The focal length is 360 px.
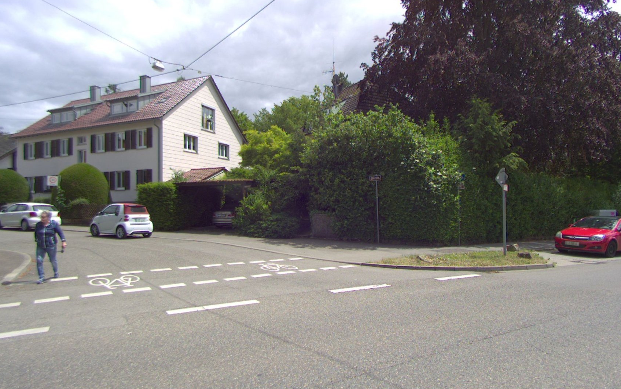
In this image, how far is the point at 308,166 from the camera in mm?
17321

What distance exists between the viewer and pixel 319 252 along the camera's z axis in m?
11.9

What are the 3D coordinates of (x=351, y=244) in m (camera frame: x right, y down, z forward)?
(1.58, 1.87, 13.95)

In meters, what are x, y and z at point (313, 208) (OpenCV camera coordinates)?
(0.15, 0.63, 16.86)

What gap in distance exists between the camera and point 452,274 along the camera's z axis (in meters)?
8.56

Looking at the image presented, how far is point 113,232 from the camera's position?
54.9 feet

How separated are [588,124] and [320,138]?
40.9 ft

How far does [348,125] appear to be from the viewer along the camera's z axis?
51.7ft

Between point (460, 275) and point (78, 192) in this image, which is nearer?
point (460, 275)

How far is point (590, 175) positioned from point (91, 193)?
3244 centimetres

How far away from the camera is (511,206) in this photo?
1726 cm

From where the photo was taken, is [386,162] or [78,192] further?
[78,192]

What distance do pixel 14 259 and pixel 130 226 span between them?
7173 mm

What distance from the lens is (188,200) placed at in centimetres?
2060

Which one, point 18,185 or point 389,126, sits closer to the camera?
point 389,126

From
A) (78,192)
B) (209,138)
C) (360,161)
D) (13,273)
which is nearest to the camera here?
(13,273)

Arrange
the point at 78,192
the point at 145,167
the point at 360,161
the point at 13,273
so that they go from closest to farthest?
1. the point at 13,273
2. the point at 360,161
3. the point at 78,192
4. the point at 145,167

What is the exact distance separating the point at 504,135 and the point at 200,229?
15.0 m

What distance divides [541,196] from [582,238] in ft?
20.8

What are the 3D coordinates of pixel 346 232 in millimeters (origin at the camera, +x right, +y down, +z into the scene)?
(1621, 1638, 16086)

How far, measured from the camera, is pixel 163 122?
25.6 meters

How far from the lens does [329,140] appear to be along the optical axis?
17.2 metres

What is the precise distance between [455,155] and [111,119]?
23.8 metres
